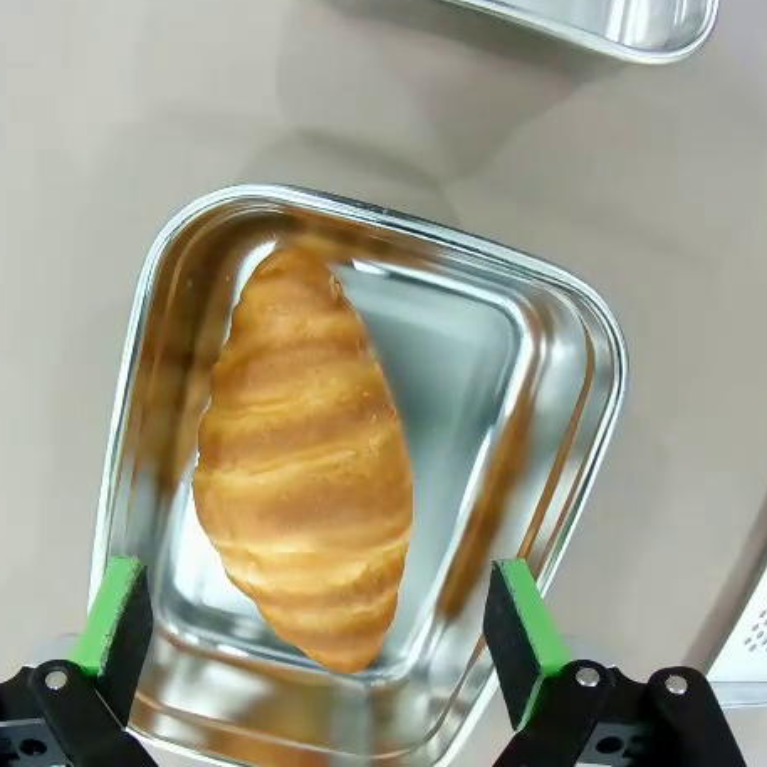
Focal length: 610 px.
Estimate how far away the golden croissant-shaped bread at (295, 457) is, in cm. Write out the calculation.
True span: about 6.3 cm
Endpoints: (200, 448), (409, 469)
Span in pixels = sqrt((409 - 200)^2 + (469 - 448)^2) = 210 px
Depth = focal length * true span / span in pixels = 610 * 6.3 / 210 = 18.3 cm
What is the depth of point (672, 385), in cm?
20.1
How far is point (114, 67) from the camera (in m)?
0.180
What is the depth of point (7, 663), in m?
0.252
